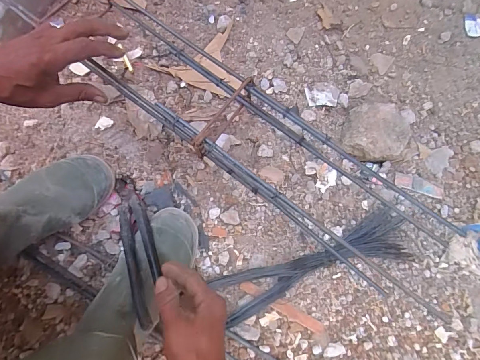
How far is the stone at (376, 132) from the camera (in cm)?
55.8
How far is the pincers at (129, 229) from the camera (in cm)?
47.3
